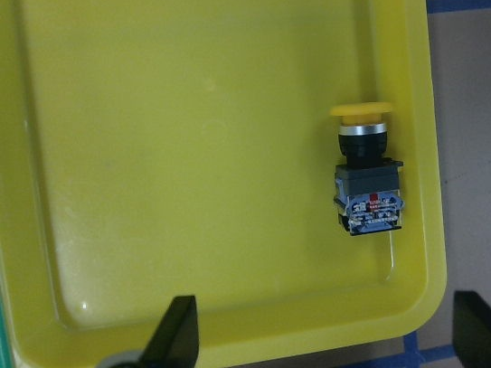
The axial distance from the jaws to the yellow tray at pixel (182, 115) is 10.6 centimeters.
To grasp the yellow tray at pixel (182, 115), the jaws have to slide left.
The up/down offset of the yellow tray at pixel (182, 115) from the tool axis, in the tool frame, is 6.8 centimeters up.
